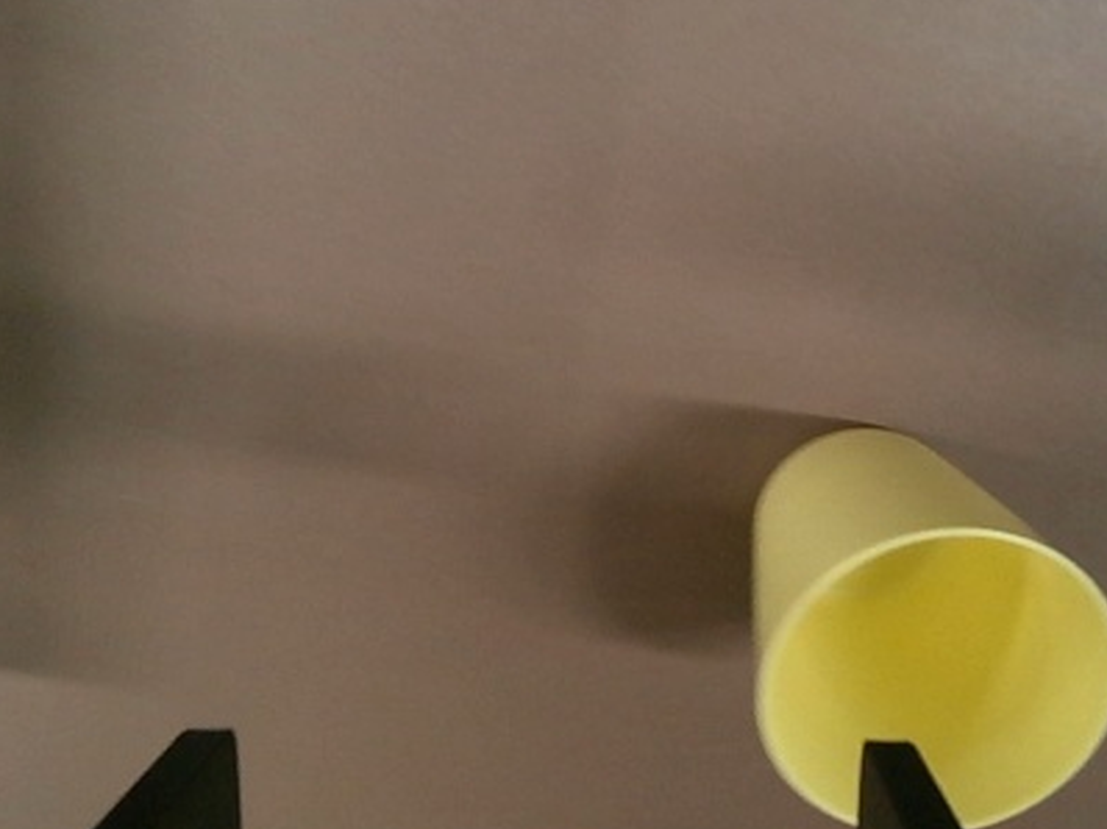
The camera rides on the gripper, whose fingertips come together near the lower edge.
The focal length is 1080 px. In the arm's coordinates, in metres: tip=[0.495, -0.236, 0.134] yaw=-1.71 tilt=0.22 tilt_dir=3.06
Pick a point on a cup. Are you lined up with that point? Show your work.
Cup: at (935, 646)
Going straight down, the gripper lands at: (572, 468)
Error right in the image ≈ 0.095 m
Error up in the image ≈ -0.041 m
Image right, in the arm's axes = (cos(yaw), sin(yaw)) = (cos(-1.71), sin(-1.71)) = (-0.139, -0.990)
Image up, in the arm's axes = (-sin(yaw), cos(yaw)) = (0.990, -0.139)
Move = error right * image right + error up * image up = 0.095 * (-0.139, -0.990) + (-0.041) * (0.990, -0.139) = (-0.054, -0.088) m
Target = tip + move = (0.495, -0.236) + (-0.054, -0.088) = (0.441, -0.324) m
Length of the move = sqrt((-0.054)^2 + (-0.088)^2) = 0.103 m
Lined up (within 0.02 m)? 0.103 >= 0.02, so no
